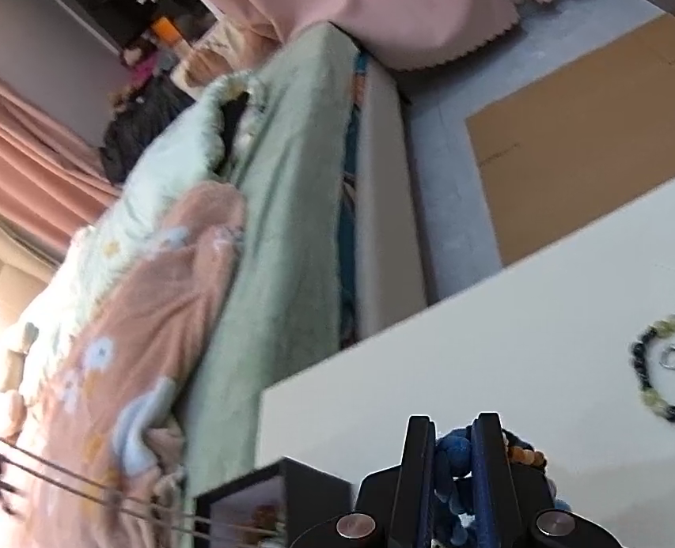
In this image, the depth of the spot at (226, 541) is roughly 30 cm.
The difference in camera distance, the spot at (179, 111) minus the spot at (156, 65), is -43 cm.
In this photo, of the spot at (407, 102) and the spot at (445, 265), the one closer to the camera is the spot at (445, 265).
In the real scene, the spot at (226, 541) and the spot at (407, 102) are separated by 150 cm, point to point.
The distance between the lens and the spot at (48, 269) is 216 cm.
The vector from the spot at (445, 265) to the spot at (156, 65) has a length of 190 cm.
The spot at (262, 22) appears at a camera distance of 138 cm.
